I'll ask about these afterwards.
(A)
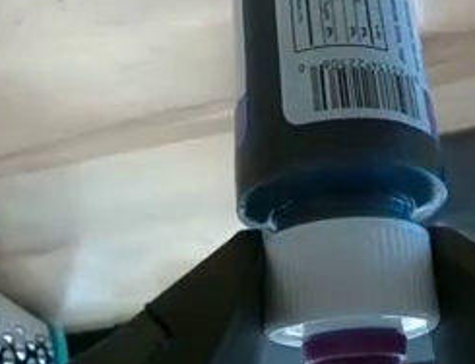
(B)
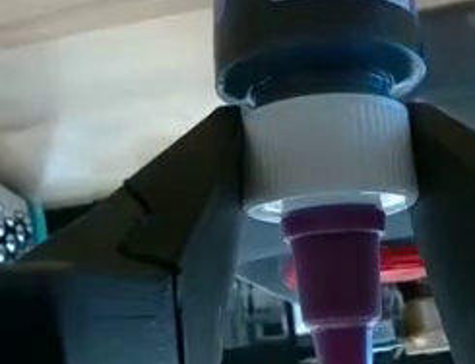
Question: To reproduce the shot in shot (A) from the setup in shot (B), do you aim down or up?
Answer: Up.

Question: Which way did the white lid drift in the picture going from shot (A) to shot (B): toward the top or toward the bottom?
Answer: Toward the top.

